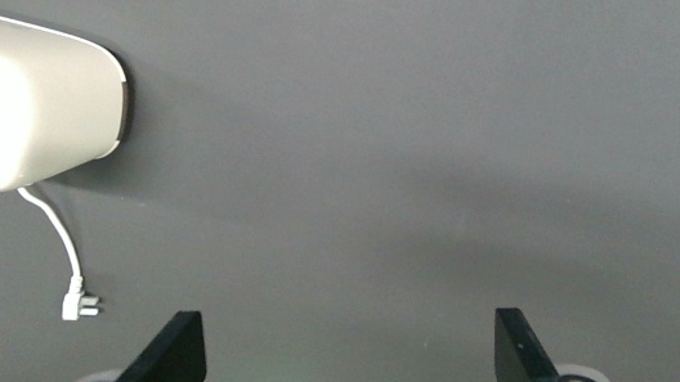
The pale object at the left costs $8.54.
Give me the depth of the cream toaster at <37, 103>.
Answer:
17.1 inches
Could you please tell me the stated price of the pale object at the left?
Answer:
$8.54
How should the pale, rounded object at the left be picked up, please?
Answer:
By its body, not the cord
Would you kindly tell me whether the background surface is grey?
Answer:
Yes, the background surface is grey.
Tell me the sideways distance I'd have to cover to line up with the cream toaster at <37, 103>.
Answer:
11.5 inches left
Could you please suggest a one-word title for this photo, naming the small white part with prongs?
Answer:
Plug
